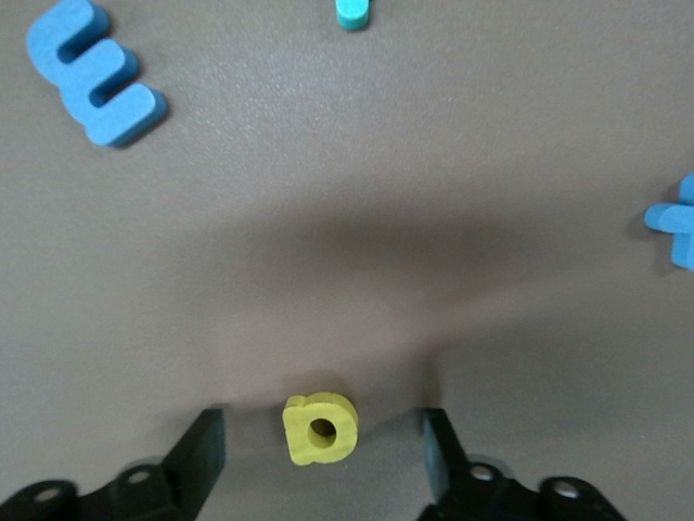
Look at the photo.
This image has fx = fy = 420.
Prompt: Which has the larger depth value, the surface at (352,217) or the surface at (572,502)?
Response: the surface at (352,217)

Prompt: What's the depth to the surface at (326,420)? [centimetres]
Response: about 15.2 centimetres

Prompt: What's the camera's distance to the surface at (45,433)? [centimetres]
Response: about 15.3 centimetres

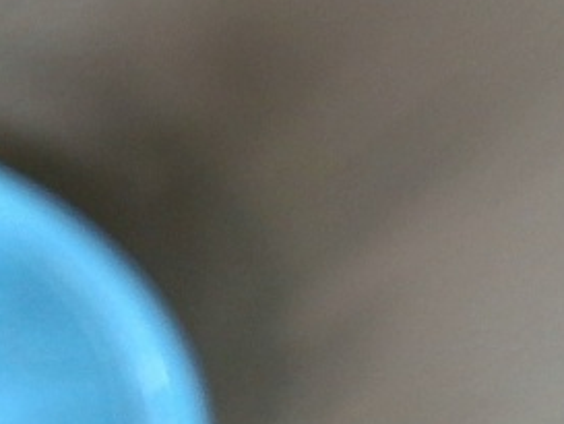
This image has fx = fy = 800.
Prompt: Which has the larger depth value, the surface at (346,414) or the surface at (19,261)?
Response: the surface at (346,414)

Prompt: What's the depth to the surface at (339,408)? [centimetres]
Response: about 24.4 centimetres

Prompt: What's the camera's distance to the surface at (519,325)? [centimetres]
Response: about 24.7 centimetres

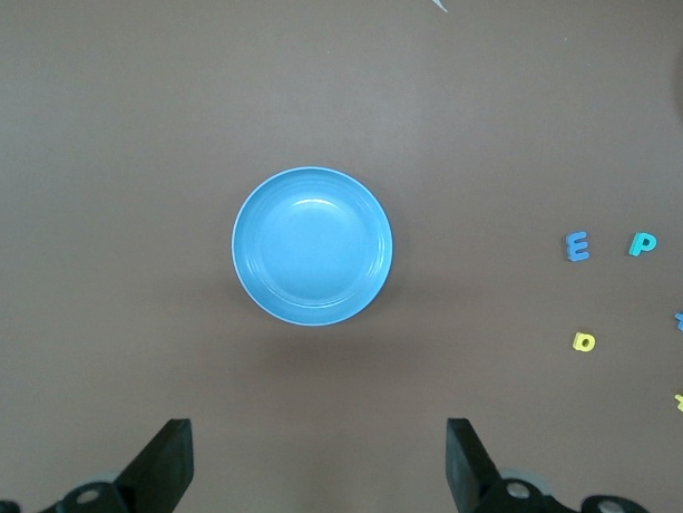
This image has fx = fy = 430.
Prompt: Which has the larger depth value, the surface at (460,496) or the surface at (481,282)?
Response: the surface at (481,282)

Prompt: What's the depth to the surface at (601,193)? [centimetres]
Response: about 54.5 centimetres

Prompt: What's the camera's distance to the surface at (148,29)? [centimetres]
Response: about 51.9 centimetres

